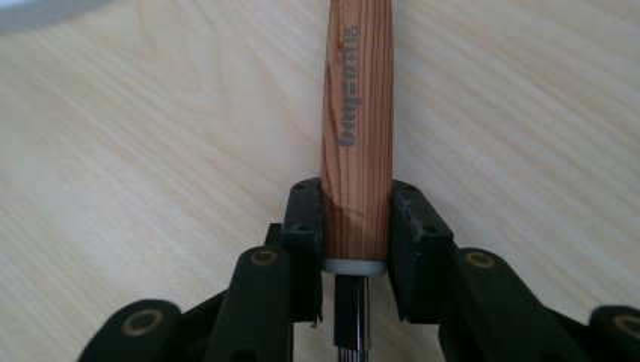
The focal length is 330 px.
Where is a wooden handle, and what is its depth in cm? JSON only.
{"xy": [358, 77], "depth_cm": 8.5}
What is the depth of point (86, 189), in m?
0.117
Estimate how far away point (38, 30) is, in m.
0.125
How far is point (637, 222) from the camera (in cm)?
11.4
